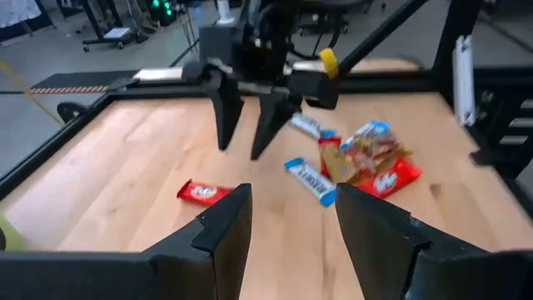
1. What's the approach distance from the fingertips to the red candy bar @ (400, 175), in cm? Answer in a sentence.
The along-axis distance from the fingertips to the red candy bar @ (400, 175) works out to 23.3 centimetres.
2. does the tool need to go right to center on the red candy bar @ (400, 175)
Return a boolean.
true
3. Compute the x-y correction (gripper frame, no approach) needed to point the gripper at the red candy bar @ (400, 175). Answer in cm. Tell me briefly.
Shift 16.7 centimetres right and 9.7 centimetres down.
